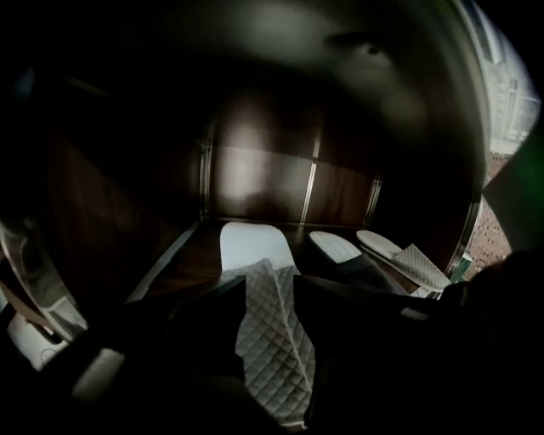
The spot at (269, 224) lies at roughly 17.9 inches from the camera.
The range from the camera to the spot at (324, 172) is 18.1 inches.
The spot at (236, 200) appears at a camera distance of 17.2 inches.
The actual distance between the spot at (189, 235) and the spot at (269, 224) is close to 10.1 inches.
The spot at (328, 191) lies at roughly 19.1 inches from the camera.
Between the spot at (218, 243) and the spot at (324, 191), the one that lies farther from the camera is the spot at (324, 191).
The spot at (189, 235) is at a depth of 12.0 inches.
